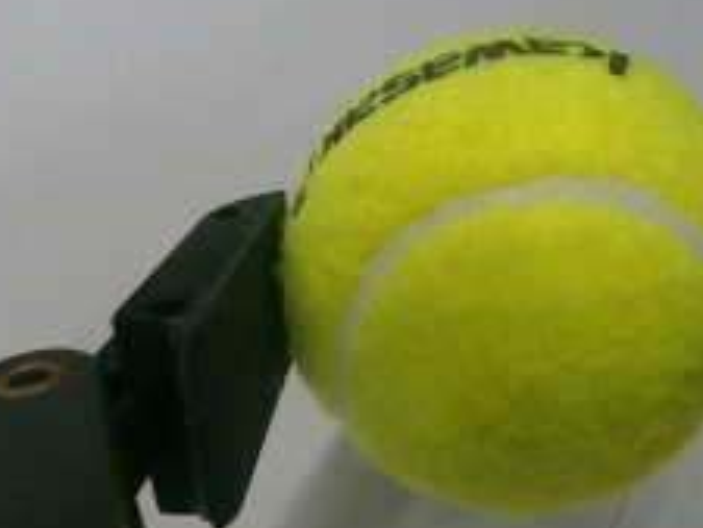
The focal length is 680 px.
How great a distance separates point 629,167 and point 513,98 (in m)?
0.013

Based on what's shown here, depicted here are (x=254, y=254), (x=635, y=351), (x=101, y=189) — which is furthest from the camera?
(x=101, y=189)

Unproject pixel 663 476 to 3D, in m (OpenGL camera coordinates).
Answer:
(0.070, -0.048, -0.140)

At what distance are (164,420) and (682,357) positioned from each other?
2.19 inches

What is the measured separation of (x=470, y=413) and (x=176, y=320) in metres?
0.032

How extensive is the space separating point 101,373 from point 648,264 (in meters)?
0.059

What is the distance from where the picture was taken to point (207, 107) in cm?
19.4

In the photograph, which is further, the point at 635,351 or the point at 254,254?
the point at 254,254

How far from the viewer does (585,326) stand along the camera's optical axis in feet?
0.196

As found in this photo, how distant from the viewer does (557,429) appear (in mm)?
64

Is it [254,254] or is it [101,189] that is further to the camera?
[101,189]

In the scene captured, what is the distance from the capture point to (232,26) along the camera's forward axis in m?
0.211

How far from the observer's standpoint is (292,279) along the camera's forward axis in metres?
0.083

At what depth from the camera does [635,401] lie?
0.207 feet

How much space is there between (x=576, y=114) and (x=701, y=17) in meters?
0.201

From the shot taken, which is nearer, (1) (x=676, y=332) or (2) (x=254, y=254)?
(1) (x=676, y=332)

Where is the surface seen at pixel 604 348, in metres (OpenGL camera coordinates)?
(0.024, -0.008, -0.060)

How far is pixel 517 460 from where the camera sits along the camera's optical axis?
0.219 feet

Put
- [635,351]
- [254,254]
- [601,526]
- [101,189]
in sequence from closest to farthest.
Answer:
[635,351] → [254,254] → [601,526] → [101,189]

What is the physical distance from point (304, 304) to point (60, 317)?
0.101m

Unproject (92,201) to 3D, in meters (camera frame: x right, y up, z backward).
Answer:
(-0.061, 0.015, -0.178)

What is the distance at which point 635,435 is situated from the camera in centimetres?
6.5

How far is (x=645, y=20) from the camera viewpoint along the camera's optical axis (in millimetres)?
220
